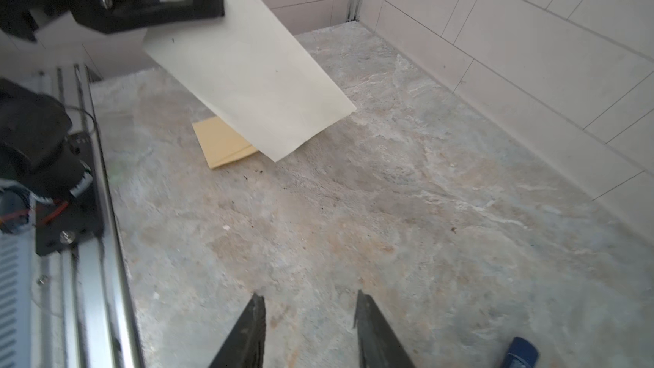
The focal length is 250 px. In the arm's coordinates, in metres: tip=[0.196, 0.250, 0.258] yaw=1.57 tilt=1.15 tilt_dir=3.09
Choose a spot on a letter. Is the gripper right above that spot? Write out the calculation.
Letter: pixel (250, 70)
Spot straight below the gripper: (284, 364)
Gap right in the picture ≈ -0.039 m
Gap up in the picture ≈ 0.138 m
Picture right, in the arm's axes = (cos(yaw), sin(yaw)) = (cos(1.57), sin(1.57)) = (0.001, 1.000)
Picture up, in the arm's axes = (-sin(yaw), cos(yaw)) = (-1.000, 0.001)
Move = gap right · picture right + gap up · picture up = -0.039 · (0.001, 1.000) + 0.138 · (-1.000, 0.001) = (-0.138, -0.039) m
Target = tip + move = (0.196, 0.250) + (-0.138, -0.039) = (0.058, 0.211) m
Length of the move = √((-0.138)² + (-0.039)²) = 0.143 m
Lined up (within 0.02 m)? 0.143 ≥ 0.02, so no
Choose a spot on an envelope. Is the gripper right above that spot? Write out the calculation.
Envelope: pixel (221, 142)
Spot straight below the gripper: (284, 364)
Gap right in the picture ≈ -0.131 m
Gap up in the picture ≈ 0.302 m
Picture right, in the arm's axes = (cos(yaw), sin(yaw)) = (cos(1.57), sin(1.57)) = (0.001, 1.000)
Picture up, in the arm's axes = (-sin(yaw), cos(yaw)) = (-1.000, 0.001)
Move = gap right · picture right + gap up · picture up = -0.131 · (0.001, 1.000) + 0.302 · (-1.000, 0.001) = (-0.302, -0.131) m
Target = tip + move = (0.196, 0.250) + (-0.302, -0.131) = (-0.106, 0.119) m
Length of the move = √((-0.302)² + (-0.131)²) = 0.329 m
Lined up (within 0.02 m)? 0.329 ≥ 0.02, so no
